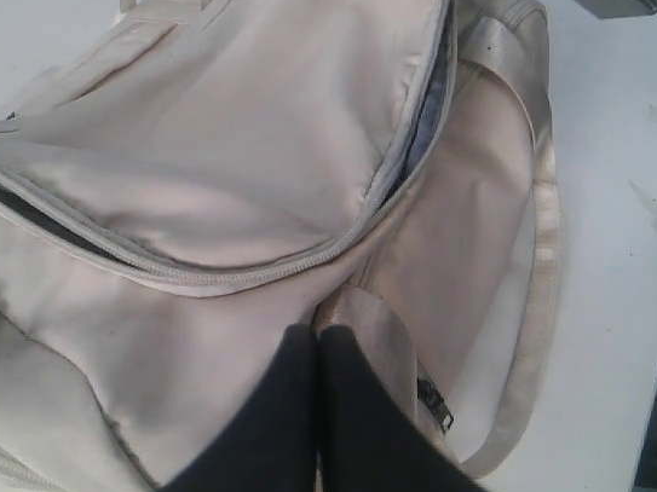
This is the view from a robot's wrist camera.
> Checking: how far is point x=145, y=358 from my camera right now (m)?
0.192
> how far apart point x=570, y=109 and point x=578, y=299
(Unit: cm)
20.3
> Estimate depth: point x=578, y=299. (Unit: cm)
41.9
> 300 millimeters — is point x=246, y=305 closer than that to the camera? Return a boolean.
true
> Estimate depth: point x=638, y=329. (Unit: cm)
40.3
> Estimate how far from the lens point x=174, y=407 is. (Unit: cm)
18.7
